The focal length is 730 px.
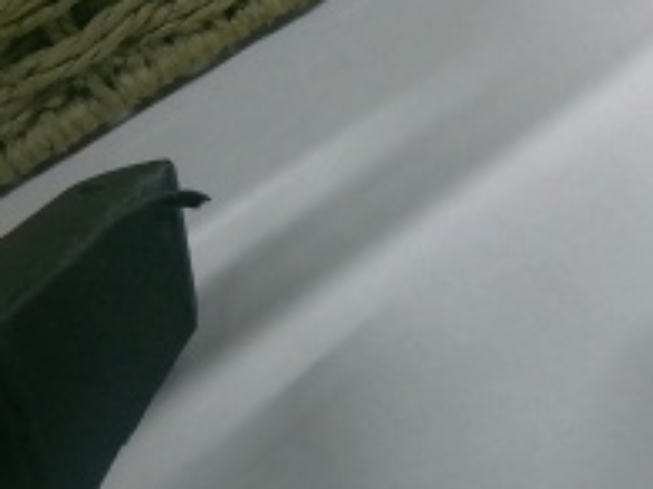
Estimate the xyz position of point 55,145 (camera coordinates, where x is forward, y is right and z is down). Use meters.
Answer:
(0.142, -0.048, -0.018)

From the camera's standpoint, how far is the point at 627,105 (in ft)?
0.426

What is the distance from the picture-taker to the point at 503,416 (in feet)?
0.350

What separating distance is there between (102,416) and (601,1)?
0.123 metres

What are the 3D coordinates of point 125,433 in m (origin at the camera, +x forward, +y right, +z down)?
(0.086, -0.021, 0.021)

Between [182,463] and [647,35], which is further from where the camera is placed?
[647,35]

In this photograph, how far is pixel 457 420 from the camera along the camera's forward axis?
0.355 feet

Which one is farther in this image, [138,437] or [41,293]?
[138,437]

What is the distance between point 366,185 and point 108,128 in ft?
0.171

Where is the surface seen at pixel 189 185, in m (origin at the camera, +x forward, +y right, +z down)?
(0.139, -0.024, -0.011)

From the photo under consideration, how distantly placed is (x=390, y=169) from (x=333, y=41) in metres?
0.034

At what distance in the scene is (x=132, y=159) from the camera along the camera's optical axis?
0.144m

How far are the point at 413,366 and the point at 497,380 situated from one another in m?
0.013

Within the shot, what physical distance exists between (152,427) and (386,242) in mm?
46

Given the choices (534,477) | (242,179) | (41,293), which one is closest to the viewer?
(41,293)

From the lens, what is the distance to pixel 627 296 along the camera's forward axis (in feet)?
0.367

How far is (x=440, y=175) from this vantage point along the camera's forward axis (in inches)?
5.11

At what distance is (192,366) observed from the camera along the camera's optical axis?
0.395 ft

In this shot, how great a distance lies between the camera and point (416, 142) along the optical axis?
13.4cm

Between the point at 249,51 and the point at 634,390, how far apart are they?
99 millimetres

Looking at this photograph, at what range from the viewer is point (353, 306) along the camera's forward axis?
12.0cm

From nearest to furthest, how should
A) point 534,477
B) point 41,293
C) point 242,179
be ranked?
point 41,293 → point 534,477 → point 242,179

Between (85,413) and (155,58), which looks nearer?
(85,413)
